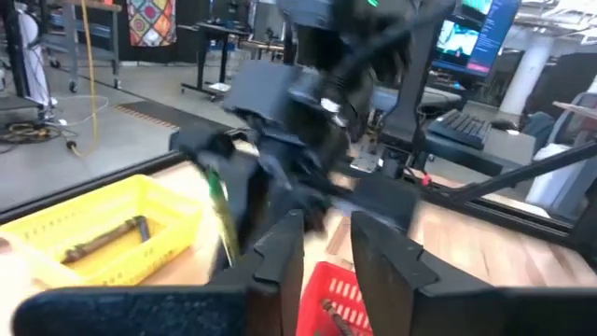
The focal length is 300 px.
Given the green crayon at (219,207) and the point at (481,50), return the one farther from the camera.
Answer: The point at (481,50).
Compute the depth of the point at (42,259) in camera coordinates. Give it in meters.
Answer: About 0.244 m.
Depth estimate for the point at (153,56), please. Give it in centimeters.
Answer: About 520.3 cm.
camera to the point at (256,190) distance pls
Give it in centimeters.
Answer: About 20.5 cm.
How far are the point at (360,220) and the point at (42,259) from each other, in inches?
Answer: About 11.0 in.
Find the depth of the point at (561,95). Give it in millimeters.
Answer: About 3136 mm.
